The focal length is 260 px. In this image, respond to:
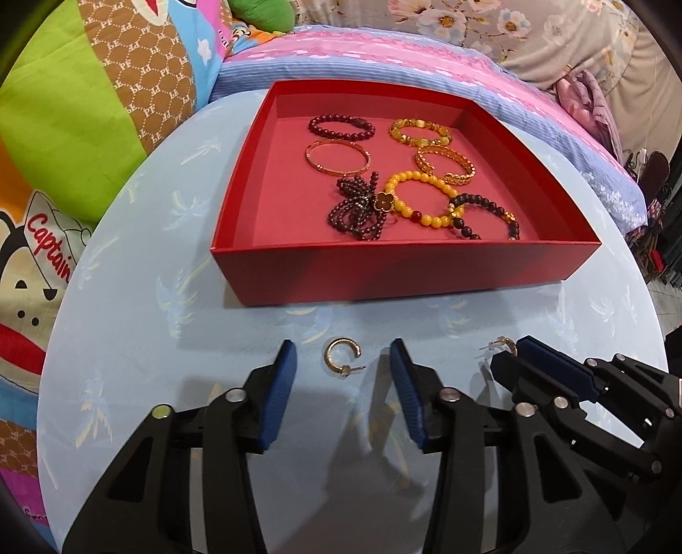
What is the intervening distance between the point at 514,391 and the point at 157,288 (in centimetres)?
20.6

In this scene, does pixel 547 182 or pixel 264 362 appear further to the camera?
pixel 547 182

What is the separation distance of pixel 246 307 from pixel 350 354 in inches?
2.38

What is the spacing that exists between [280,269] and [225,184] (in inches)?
5.10

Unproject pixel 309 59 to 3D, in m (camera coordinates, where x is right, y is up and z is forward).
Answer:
(-0.056, 0.389, 0.346)

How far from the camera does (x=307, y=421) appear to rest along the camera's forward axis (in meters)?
0.107

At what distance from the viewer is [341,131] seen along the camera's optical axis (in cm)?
24.3

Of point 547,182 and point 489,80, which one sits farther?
point 489,80

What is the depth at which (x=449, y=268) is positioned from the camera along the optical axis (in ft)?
0.389

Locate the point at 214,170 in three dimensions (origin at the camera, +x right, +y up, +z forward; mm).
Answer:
(-112, 95, 200)

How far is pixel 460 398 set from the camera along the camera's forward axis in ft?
0.236

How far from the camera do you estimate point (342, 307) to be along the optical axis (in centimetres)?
14.0

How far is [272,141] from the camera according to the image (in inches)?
8.86

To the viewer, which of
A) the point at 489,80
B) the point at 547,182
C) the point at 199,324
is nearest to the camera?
the point at 199,324

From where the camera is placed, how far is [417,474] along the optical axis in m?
0.094

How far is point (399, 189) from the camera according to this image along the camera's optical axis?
0.633 feet

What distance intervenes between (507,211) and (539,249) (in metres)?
0.099
